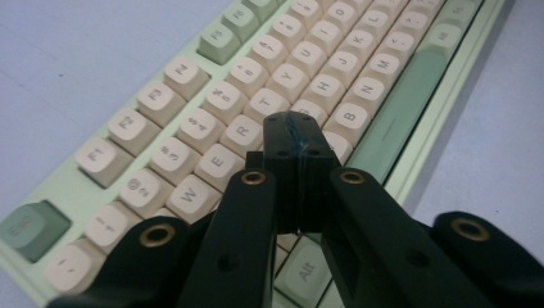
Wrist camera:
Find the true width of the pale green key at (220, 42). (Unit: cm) Around 2.0 centimetres
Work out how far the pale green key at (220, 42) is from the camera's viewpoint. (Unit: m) Around 0.149 metres
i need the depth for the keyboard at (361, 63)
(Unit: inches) Around 5.8 inches
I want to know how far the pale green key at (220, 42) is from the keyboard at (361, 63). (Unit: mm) Around 76 millimetres
